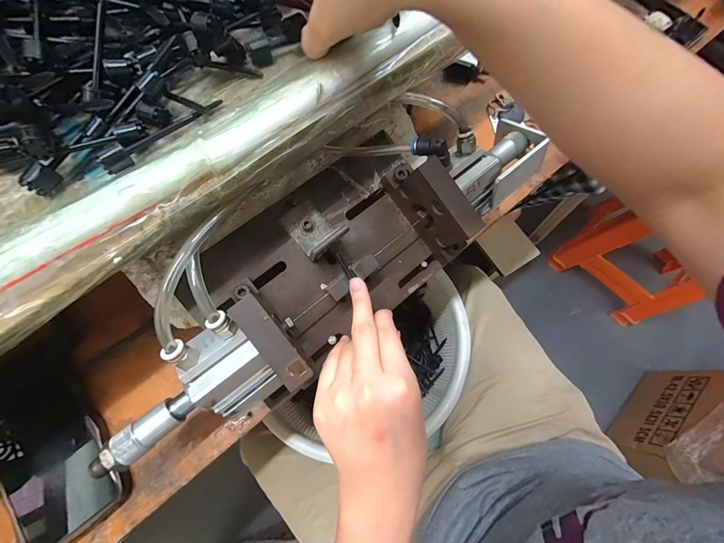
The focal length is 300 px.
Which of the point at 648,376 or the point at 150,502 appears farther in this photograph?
the point at 648,376

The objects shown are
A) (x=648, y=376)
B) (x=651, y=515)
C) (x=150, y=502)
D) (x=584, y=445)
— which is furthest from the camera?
(x=648, y=376)

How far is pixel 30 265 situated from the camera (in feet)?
0.547

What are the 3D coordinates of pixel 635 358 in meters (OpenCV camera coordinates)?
(0.907, 0.288, 1.006)

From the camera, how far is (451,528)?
316 mm

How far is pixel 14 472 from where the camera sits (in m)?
0.271

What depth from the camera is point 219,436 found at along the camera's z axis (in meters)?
0.274

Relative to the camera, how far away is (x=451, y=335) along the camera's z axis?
52.4 centimetres

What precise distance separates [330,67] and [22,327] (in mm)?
247

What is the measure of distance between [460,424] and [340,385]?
31.5 cm

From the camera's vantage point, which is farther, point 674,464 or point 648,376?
point 648,376

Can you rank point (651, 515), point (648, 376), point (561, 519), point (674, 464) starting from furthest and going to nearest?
1. point (648, 376)
2. point (674, 464)
3. point (561, 519)
4. point (651, 515)

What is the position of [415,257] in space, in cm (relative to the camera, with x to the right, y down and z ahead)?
(5.4, -1.4, 30.5)

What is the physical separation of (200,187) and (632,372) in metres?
1.357

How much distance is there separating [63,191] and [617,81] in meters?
0.329

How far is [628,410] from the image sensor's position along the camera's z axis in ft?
3.009

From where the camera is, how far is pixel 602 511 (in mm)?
194

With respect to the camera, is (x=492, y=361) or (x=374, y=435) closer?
(x=374, y=435)

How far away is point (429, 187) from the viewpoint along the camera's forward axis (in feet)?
0.790

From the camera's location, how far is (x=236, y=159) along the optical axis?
0.644 ft

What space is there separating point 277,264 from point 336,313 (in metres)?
0.071

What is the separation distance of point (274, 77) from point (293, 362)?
20.9cm

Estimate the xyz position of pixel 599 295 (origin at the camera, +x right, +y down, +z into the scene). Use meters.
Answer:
(0.808, 0.081, 1.034)
